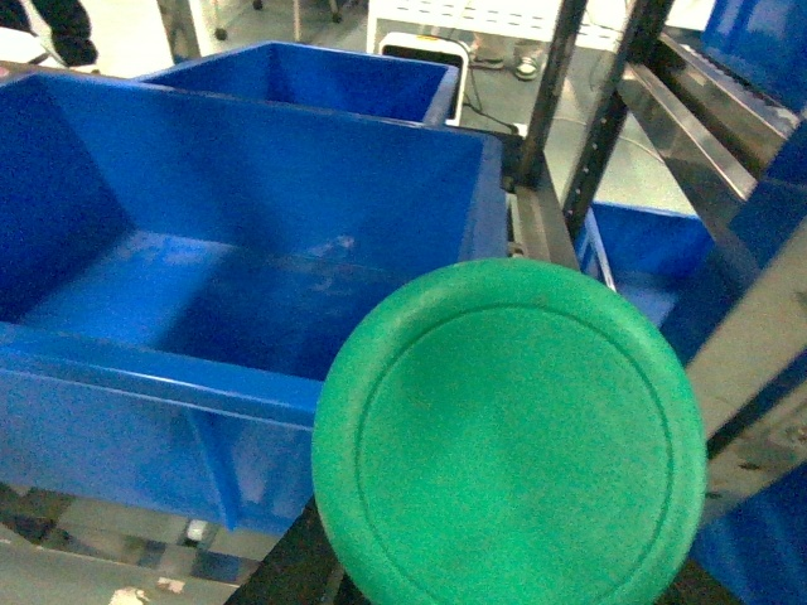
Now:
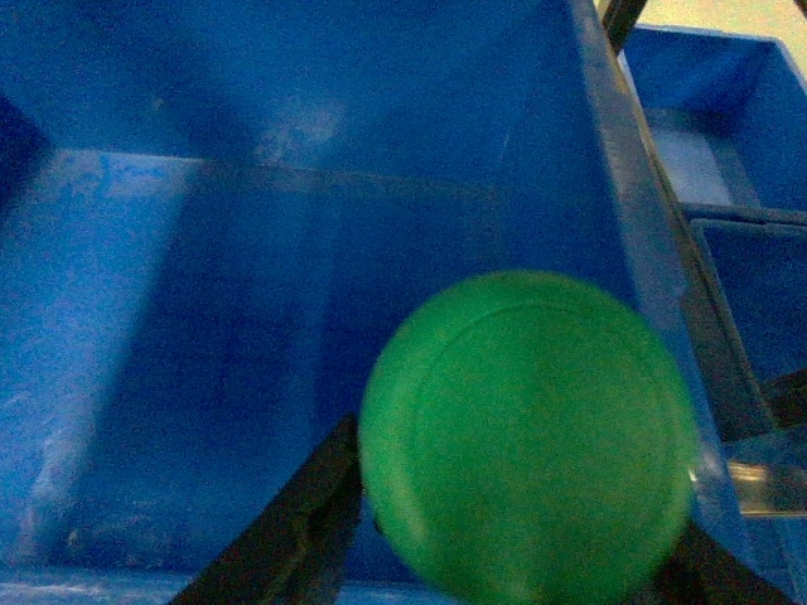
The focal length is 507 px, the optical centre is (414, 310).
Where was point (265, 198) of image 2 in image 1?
[275, 274]
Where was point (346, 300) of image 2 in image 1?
[317, 343]
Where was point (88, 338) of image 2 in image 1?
[123, 345]
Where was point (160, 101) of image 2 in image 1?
[216, 204]
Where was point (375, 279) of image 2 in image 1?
[342, 332]
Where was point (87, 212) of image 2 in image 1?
[146, 270]
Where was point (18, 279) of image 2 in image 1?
[86, 304]
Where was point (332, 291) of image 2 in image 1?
[308, 337]
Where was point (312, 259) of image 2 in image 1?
[299, 315]
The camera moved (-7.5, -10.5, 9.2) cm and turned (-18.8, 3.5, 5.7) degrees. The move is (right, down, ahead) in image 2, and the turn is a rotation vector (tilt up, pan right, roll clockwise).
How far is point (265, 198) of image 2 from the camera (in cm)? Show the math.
In image 1: (275, 274)
Lens distortion: small
With the camera's turn undone = (275, 274) rotated by (18.8, -3.5, -5.7) degrees = (216, 112)
Disparity in y = 112 − 198 = -86 px
Pixels from centre = 112 − 310 = -198 px
Depth = (focal length × move down − pixels from centre × move ahead) / disparity = (507 × (-10.5) − (-198) × 9.2) / (-86) = (-5323.5 − (-1821.6)) / (-86) = -3501.9 / (-86) = 40.7 cm
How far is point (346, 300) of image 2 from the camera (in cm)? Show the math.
In image 1: (317, 343)
Lens distortion: small
With the camera's turn undone = (317, 343) rotated by (18.8, -3.5, -5.7) degrees = (276, 185)
Disparity in y = 185 − 300 = -115 px
Pixels from centre = 185 − 310 = -125 px
Depth = (focal length × move down − pixels from centre × move ahead) / disparity = (507 × (-10.5) − (-125) × 9.2) / (-115) = (-5323.5 − (-1150)) / (-115) = -4173.5 / (-115) = 36.3 cm
